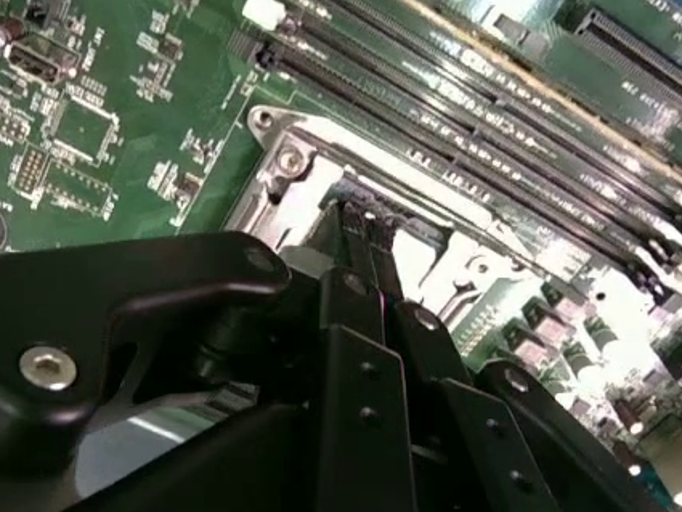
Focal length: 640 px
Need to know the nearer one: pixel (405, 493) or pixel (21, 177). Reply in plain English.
Pixel (405, 493), it seems.
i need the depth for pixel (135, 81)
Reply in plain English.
17.9 cm or so.
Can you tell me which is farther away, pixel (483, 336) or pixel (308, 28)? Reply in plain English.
It would be pixel (483, 336).
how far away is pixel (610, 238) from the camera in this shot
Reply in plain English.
It's 20.5 cm away.
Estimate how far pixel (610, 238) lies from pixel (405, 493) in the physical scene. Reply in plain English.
About 15.6 cm apart.
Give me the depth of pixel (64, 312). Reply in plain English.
Maybe 7.9 cm.
